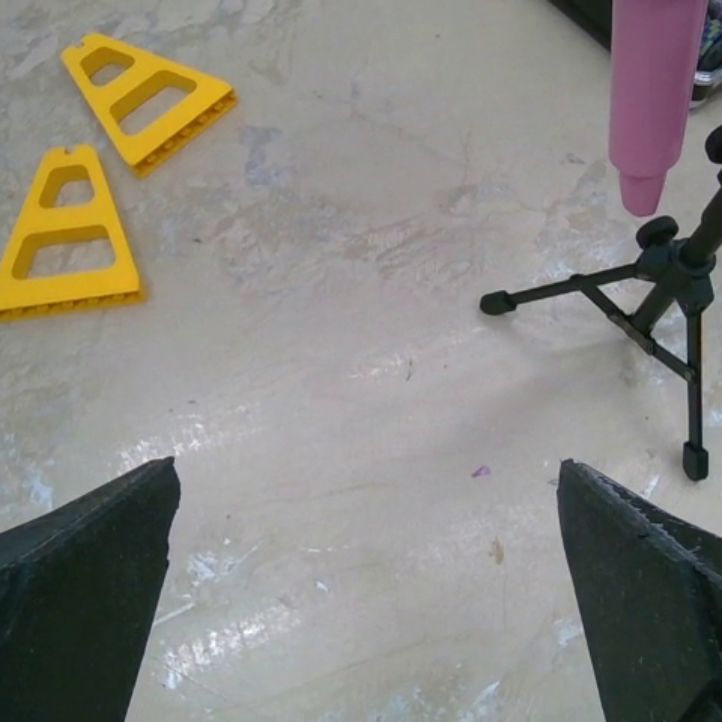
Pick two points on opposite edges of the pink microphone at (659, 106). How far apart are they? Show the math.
Physical size ≈ 3.0 cm
Opposite edges: (611, 105), (688, 108)
Apparent size = sqrt((688 - 611)^2 + (108 - 105)^2) = 77 px
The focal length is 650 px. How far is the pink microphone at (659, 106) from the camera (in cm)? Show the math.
Distance = focal length * physical size / apparent size = 650 * 3.0 / 77 = 25.3 cm
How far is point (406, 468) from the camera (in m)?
0.378
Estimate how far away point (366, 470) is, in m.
0.377
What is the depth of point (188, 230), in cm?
43.9
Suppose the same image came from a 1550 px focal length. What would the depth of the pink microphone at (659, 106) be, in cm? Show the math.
Distance = focal length * physical size / apparent size = 1550 * 3.0 / 77 = 60.4 cm
